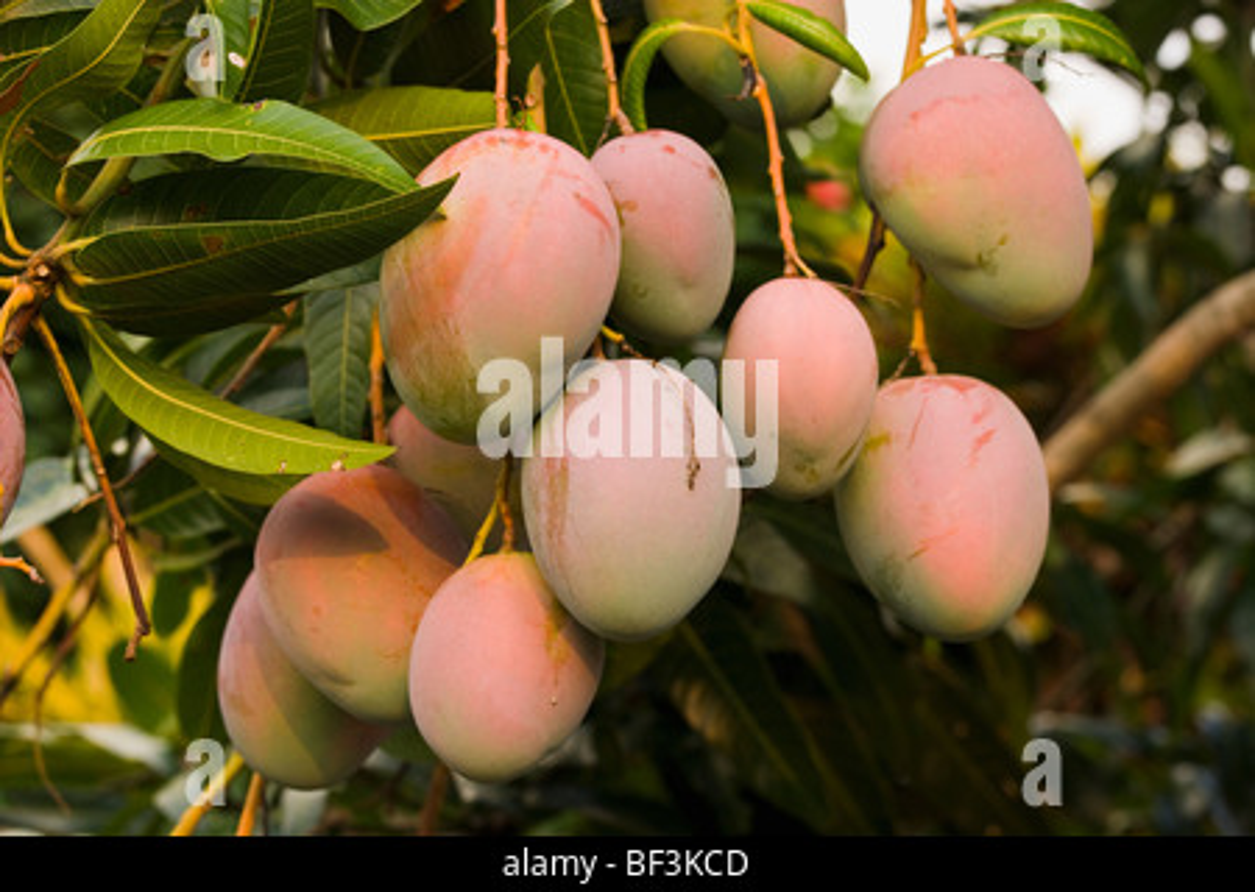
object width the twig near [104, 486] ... 3 mm
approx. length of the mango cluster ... 383 mm
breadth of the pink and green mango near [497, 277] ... 76 mm
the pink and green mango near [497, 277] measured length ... 114 mm
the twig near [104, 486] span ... 131 mm
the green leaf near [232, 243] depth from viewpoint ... 824 mm
